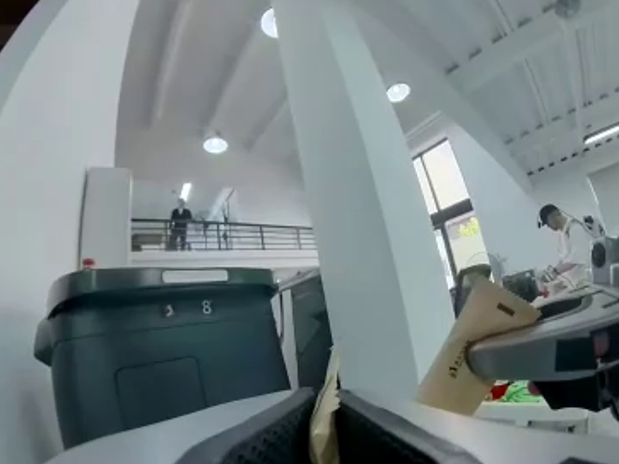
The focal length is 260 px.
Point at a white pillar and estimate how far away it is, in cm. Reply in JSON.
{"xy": [354, 237], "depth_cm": 58.2}
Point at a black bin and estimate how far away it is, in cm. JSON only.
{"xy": [156, 355], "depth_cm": 42.7}
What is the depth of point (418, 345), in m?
0.480
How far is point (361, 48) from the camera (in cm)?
70.8
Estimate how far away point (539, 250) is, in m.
3.770
